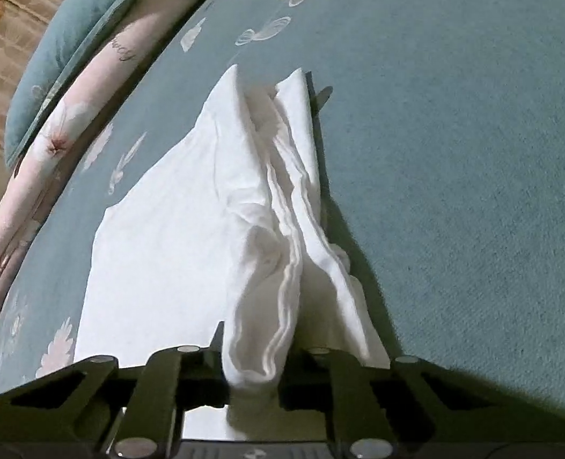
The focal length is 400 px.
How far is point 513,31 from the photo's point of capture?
0.14 meters

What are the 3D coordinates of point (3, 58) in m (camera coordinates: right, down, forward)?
(-1.820, -1.161, 2.004)

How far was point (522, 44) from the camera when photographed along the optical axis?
0.454 ft

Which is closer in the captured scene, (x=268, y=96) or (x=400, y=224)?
(x=400, y=224)

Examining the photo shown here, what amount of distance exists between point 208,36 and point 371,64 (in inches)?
17.55

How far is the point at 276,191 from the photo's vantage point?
169 mm

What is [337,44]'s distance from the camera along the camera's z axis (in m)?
0.25

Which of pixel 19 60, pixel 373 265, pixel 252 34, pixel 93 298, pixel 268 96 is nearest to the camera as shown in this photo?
pixel 373 265

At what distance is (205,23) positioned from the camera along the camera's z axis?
2.090ft

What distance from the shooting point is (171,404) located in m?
0.07

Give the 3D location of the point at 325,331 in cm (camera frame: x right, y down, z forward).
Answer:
(1.5, 3.5, 13.5)

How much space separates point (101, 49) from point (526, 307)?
3.388 feet

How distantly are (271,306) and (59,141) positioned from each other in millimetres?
1067

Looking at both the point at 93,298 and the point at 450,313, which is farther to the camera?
the point at 93,298

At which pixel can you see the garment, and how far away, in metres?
[269, 205], 0.164 metres

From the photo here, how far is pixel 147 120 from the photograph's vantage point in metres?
0.58

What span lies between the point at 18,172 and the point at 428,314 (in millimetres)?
1264

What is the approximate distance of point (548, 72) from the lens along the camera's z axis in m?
0.12
